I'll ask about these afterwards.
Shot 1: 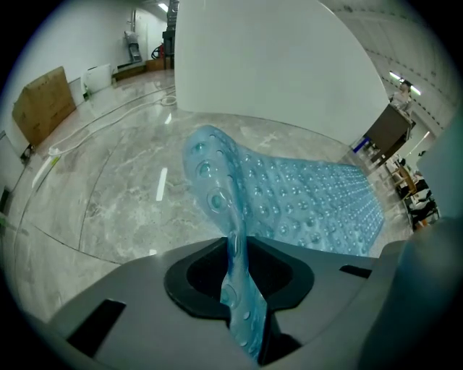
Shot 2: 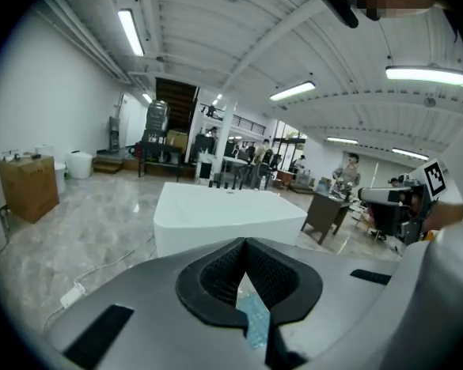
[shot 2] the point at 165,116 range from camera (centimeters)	289.4
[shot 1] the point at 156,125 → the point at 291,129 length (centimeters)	58.0
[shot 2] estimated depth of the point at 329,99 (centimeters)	179.3
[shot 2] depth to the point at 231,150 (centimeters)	375.4
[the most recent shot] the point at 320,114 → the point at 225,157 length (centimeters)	328.3
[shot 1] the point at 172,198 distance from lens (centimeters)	19.6
